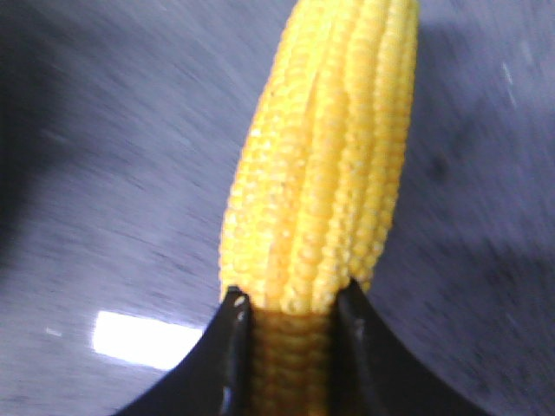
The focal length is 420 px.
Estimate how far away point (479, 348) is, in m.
0.169
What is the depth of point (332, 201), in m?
0.103
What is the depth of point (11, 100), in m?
0.235
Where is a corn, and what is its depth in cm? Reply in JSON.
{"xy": [310, 204], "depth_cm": 10.1}
